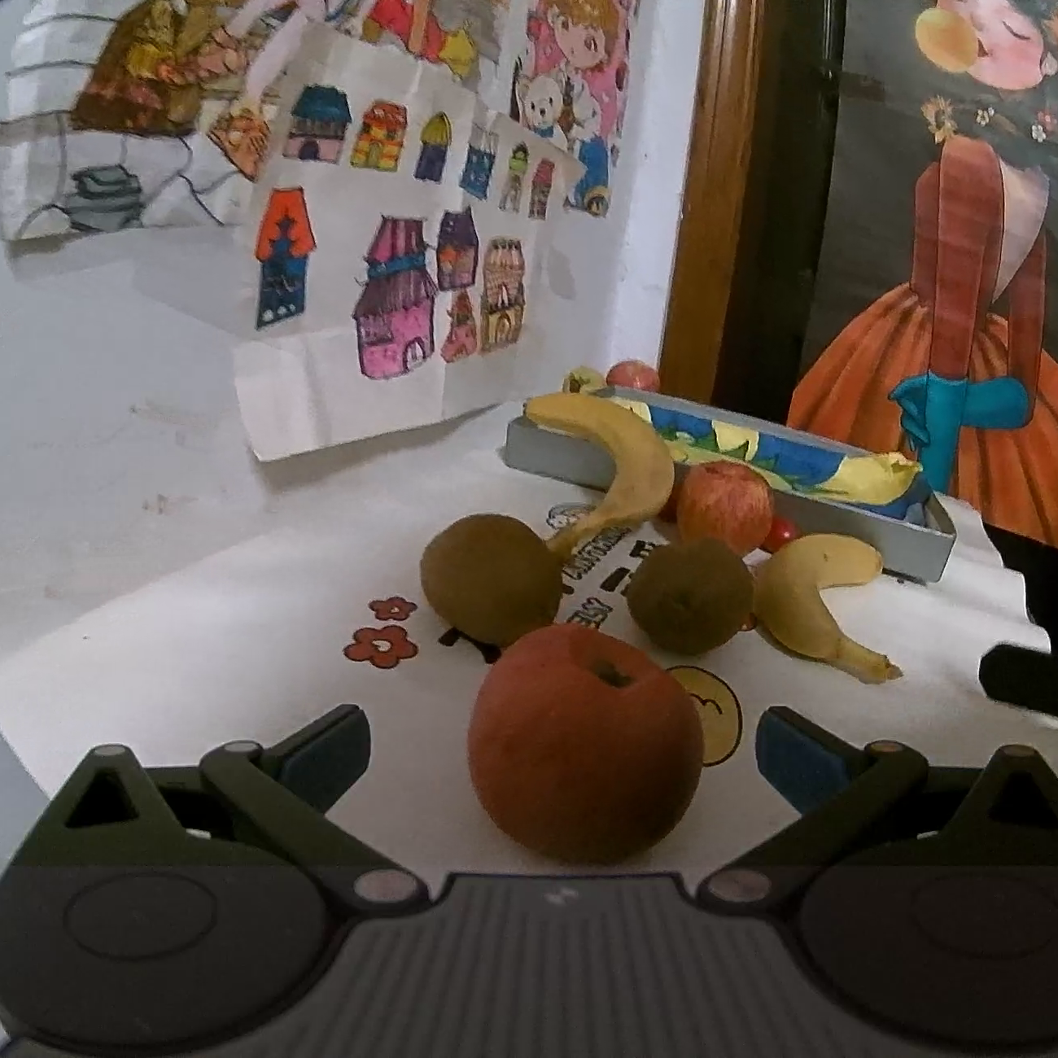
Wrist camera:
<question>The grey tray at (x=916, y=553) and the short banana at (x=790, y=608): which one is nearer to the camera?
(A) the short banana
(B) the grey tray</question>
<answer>A</answer>
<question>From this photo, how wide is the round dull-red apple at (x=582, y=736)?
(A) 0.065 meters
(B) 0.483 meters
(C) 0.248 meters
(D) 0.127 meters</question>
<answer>A</answer>
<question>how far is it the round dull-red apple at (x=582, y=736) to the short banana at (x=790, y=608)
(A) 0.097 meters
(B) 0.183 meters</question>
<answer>B</answer>
